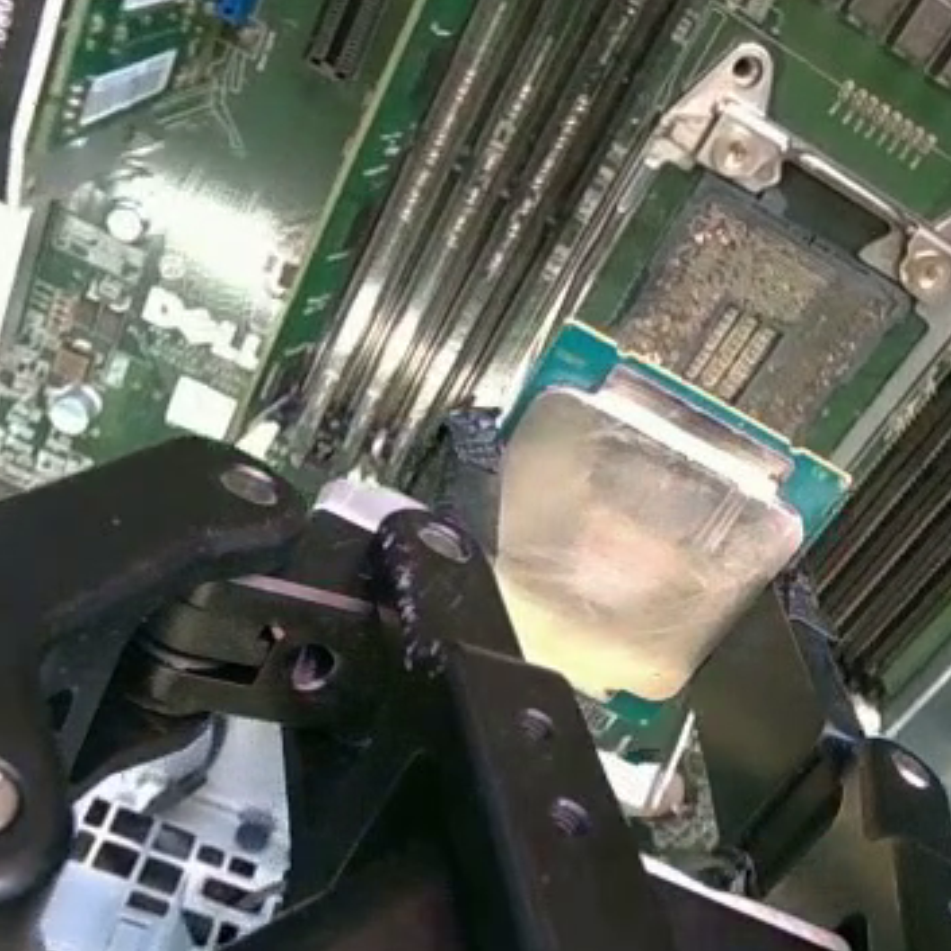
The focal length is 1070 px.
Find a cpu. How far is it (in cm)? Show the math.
Location: (647, 532)
Opposite edges: (500, 459), (750, 602)
Size in the image = √((750 - 500)² + (602 - 459)²) = 288 px
True size ≈ 4.1 cm
Distance from the camera = focal length × true size / size in the image = 1070 × 4.1 / 288 = 15.2 cm
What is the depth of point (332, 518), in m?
0.12
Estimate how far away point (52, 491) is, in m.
0.09
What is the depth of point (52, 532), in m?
0.08
